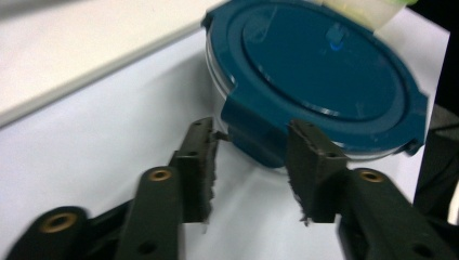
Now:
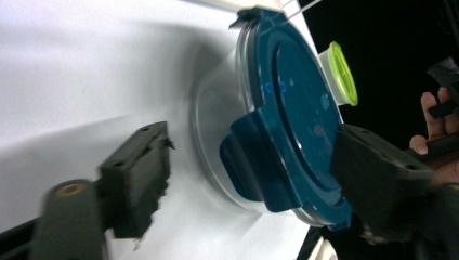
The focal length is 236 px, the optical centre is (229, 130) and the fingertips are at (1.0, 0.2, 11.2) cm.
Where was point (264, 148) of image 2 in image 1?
[251, 122]
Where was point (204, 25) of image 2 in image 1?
[198, 48]
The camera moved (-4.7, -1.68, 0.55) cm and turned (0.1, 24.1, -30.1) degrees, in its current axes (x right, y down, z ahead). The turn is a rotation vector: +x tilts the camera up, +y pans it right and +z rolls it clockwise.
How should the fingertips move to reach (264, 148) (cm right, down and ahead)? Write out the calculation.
In image 1: (251, 122)
Lens distortion: small
Without the rotation = (251, 122) rotated by (-0.1, -24.1, 30.1) degrees = (155, 108)
Disparity in x = 155 - 264 = -109 px
Pixels from centre = 155 - 229 = -74 px
Depth = (focal length × move right - pixels from centre × move ahead) / disparity = (236 × (-4.7) - (-74) × 0.55) / (-109) = (-1109.2 - (-40.7)) / (-109) = -1068.5 / (-109) = 9.8 cm
Right of the camera = (x - centre x) × depth / focal length = (264 - 229) × 9.8 / 236 = 1.5 cm
Down from the camera = (y - centre y) × depth / focal length = (148 - 130) × 9.8 / 236 = 0.7 cm
Offset = (right, down, depth) - fingertips = (1.5, 0.7, 9.8) - (1.0, 0.2, 11.2) = (0.5, 0.5, -1.4) cm
Between the fingers? yes
